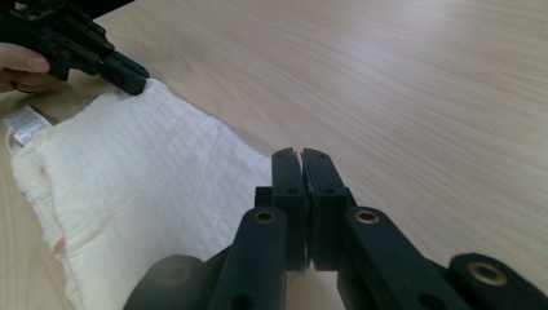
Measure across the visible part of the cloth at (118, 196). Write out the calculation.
Actual span ≈ 15.2 cm
Opposite edges: (46, 239), (231, 132)
Span in pixels = √((231 - 46)² + (239 - 132)²) = 214 px
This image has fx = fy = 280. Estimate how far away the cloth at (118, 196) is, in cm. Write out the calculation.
Depth = focal length × actual span / span in pixels = 280 × 15.2 / 214 = 19.9 cm
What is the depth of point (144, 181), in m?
0.214
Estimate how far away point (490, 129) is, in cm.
19.3
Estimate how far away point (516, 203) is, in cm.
15.9
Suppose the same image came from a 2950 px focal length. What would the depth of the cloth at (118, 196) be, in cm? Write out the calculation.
Depth = focal length × actual span / span in pixels = 2950 × 15.2 / 214 = 209.5 cm
